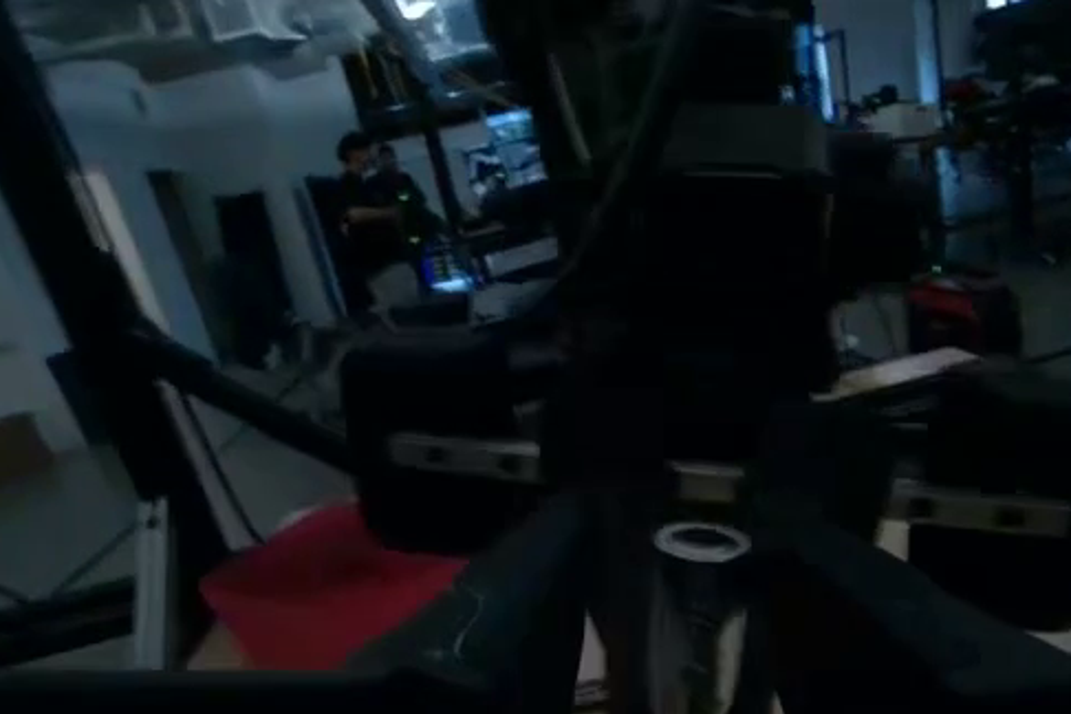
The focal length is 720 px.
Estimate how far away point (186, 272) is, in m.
4.559
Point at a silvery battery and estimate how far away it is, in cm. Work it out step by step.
Pixel: (693, 602)
Edge pixels: (649, 655), (739, 660)
Size in pixels = √((739 - 649)² + (660 - 655)²) = 90 px
Actual size ≈ 1.4 cm
Depth = focal length · actual size / size in pixels = 720 · 1.4 / 90 = 11.2 cm
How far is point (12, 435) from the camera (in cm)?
404.1
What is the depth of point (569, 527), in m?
0.091
